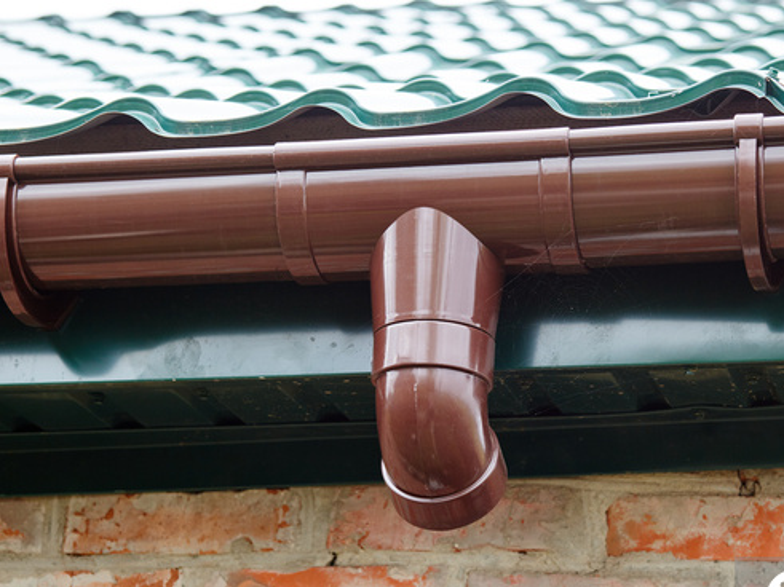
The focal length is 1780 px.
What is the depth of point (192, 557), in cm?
169.5
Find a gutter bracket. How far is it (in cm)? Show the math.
Location: (754, 204)
Endpoints: (743, 114), (764, 291)
Size in pixels = √((764 - 743)² + (291 - 114)²) = 178 px
Actual size ≈ 13.8 cm
Depth = focal length × actual size / size in pixels = 1780 × 13.8 / 178 = 138.0 cm
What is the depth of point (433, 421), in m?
1.354
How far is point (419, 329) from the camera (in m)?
1.376
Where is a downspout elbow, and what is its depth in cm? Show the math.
Location: (435, 369)
Endpoints: (428, 209), (444, 528)
Size in pixels = √((444 - 428)² + (528 - 209)²) = 319 px
Actual size ≈ 24.8 cm
Depth = focal length × actual size / size in pixels = 1780 × 24.8 / 319 = 138.4 cm
